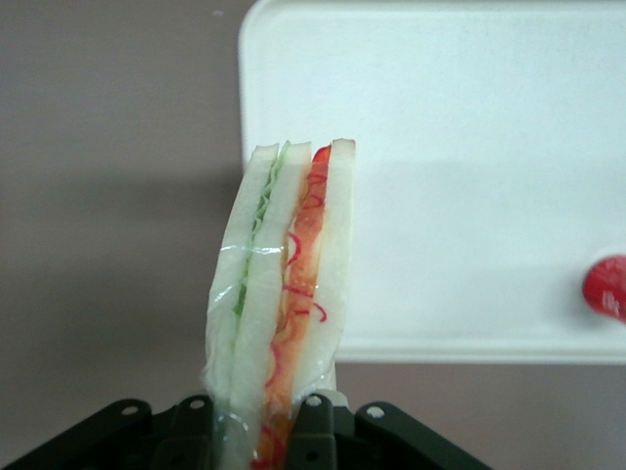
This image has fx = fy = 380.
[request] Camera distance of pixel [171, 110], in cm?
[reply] ~27.4cm
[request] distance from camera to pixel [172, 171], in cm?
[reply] ~28.6cm
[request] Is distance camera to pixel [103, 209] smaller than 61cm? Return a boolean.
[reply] true
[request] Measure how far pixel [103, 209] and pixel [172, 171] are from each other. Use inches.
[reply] ~2.5in
